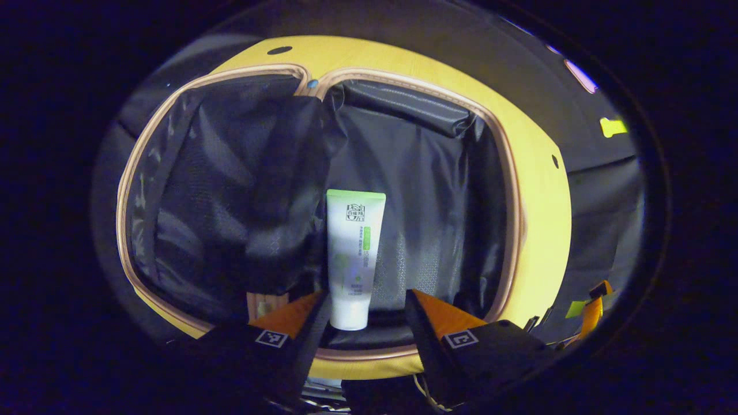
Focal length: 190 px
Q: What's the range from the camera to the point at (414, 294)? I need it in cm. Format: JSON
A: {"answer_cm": 12.4}
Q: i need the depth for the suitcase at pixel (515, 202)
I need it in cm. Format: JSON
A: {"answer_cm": 20.0}
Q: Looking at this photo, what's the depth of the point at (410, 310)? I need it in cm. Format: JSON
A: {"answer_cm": 11.2}
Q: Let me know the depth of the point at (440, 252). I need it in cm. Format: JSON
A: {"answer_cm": 24.3}
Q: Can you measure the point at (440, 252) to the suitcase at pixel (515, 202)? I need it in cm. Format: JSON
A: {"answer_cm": 13.9}
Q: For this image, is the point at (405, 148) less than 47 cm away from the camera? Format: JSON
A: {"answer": true}
